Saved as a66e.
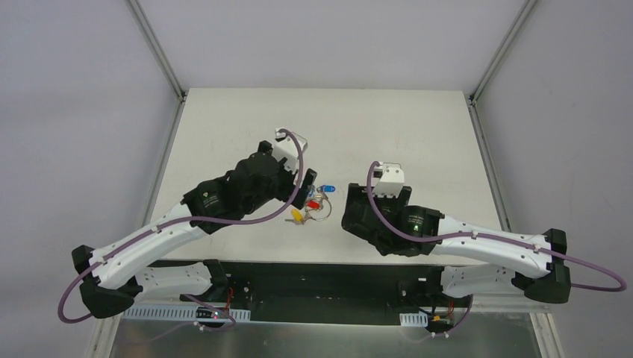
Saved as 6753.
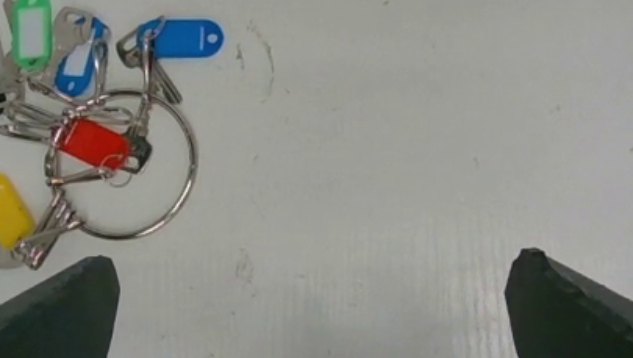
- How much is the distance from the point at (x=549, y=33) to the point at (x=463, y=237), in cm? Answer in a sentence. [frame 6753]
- The point at (x=463, y=237) lies at a distance from the point at (x=549, y=33) of about 11.9cm.
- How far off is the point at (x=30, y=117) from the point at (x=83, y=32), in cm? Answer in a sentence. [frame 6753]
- A straight line from the point at (x=83, y=32) to the point at (x=30, y=117) would be 5.8cm long.
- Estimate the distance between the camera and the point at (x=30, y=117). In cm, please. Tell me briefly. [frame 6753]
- The camera is separated from the point at (x=30, y=117) by 38.1cm.
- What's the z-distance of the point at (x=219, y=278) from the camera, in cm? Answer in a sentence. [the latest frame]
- The z-distance from the camera to the point at (x=219, y=278) is 35.3cm.
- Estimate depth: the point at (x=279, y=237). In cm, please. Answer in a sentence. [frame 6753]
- The range from the camera to the point at (x=279, y=237) is 35.4cm.
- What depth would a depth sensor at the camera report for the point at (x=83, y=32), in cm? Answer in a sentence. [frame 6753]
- Relative to the camera, the point at (x=83, y=32) sits at a depth of 38.7cm.
